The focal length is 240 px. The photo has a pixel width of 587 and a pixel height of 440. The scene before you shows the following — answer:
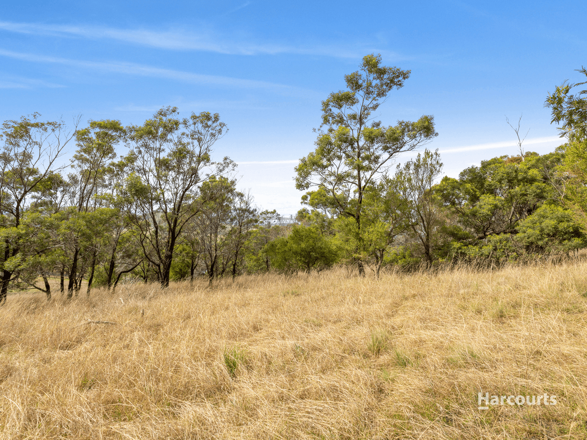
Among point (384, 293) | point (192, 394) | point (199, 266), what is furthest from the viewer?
point (199, 266)

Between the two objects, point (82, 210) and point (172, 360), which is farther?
point (82, 210)

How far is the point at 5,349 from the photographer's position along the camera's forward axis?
185 inches

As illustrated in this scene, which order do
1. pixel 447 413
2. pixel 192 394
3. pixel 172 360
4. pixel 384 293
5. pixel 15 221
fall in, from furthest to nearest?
pixel 15 221, pixel 384 293, pixel 172 360, pixel 192 394, pixel 447 413

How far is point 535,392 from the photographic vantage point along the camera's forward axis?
2.37 metres

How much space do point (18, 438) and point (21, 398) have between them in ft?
2.65

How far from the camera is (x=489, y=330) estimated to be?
3.67m

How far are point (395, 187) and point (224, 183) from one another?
10.1m

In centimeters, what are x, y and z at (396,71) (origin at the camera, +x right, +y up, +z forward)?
(546, 786, 1271)

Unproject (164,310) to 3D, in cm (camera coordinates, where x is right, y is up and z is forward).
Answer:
(-355, -251, 664)

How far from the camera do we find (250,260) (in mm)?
26531

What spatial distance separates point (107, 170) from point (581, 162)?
2220 centimetres

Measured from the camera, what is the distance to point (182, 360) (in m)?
3.79

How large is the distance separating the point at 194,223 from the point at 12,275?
28.0ft

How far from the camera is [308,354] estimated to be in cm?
379

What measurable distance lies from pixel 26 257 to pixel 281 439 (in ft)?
41.6

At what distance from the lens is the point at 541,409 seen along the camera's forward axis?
2182 millimetres

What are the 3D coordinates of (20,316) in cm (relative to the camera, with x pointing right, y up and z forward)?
(-757, -267, 669)

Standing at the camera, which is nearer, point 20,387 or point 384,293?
point 20,387

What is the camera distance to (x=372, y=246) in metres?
11.9

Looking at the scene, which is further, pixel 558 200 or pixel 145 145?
pixel 558 200

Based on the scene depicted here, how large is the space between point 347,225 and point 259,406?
10.5m

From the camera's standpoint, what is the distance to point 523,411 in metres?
2.18
